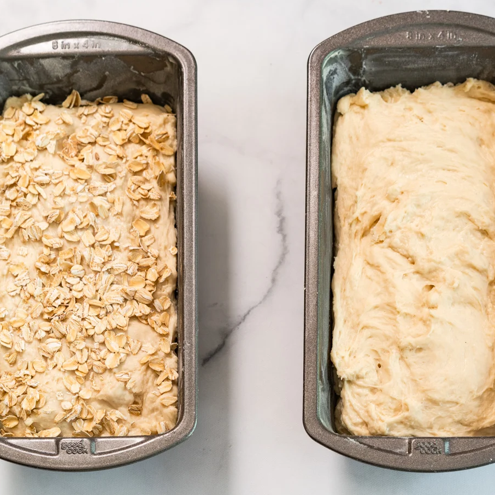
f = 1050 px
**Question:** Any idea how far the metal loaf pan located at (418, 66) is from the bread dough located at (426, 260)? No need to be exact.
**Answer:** About 11 centimetres.

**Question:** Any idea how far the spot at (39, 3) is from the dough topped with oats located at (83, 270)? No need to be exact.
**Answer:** About 18 centimetres.

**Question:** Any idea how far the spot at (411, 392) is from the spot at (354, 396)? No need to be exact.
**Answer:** About 3 centimetres.

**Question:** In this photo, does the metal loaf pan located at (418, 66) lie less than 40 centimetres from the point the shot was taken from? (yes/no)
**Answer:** No.

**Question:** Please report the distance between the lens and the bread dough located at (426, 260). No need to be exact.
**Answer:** About 54 centimetres.

